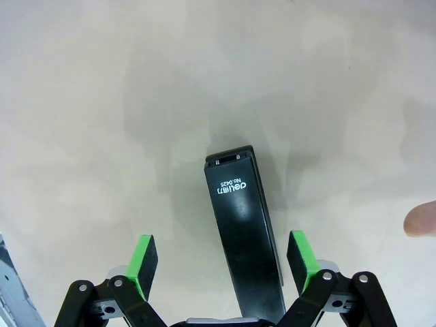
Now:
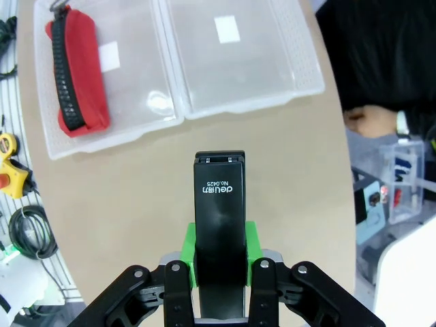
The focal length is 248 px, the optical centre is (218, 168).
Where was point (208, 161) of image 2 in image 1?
moved
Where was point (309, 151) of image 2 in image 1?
out of view
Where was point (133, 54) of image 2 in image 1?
out of view
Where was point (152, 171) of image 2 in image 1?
out of view
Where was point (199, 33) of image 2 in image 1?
out of view
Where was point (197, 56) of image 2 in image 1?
out of view
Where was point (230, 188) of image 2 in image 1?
moved
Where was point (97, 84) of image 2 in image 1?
out of view
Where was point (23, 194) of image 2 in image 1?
out of view
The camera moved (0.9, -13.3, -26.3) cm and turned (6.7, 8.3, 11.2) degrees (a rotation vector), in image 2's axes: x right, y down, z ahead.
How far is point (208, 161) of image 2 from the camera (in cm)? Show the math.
In image 1: it moved, so can't triangulate
Depth ~ 12.7 cm
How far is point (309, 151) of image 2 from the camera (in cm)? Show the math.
In image 1: out of view, so can't triangulate
Depth ~ 42.4 cm
